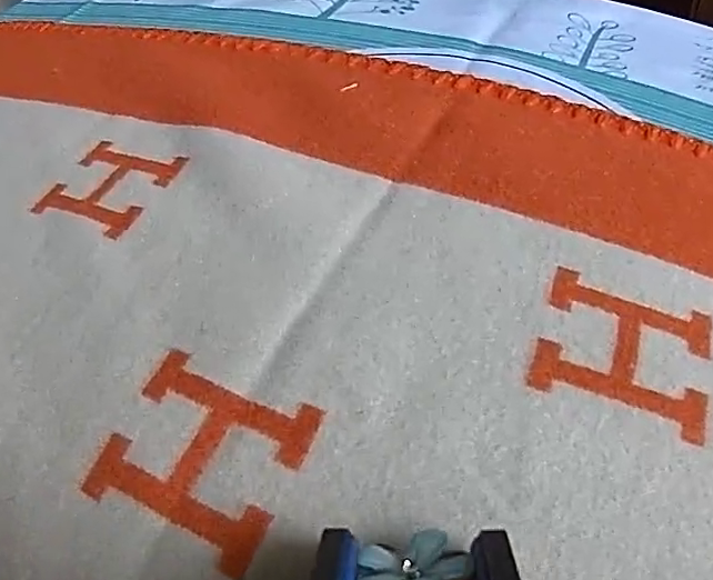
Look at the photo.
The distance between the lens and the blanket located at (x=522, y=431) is 14.5 cm.
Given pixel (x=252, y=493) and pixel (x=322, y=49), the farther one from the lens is pixel (x=322, y=49).
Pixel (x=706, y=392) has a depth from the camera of 14.9 cm.
